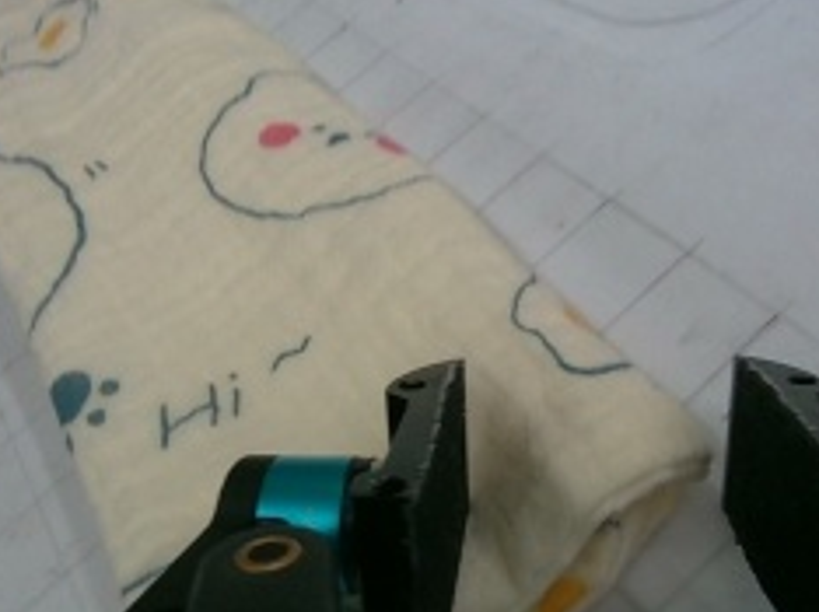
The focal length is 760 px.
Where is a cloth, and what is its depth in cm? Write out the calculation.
Position in the image: (246, 264)
Endpoints: (75, 455), (376, 133)
Size in the image = sqrt((376 - 75)^2 + (455 - 133)^2) = 441 px
Physical size: about 7.5 cm
Depth = focal length * physical size / size in the image = 760 * 7.5 / 441 = 12.9 cm
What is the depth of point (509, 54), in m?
0.166
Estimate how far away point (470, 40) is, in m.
0.172
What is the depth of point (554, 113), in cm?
15.4
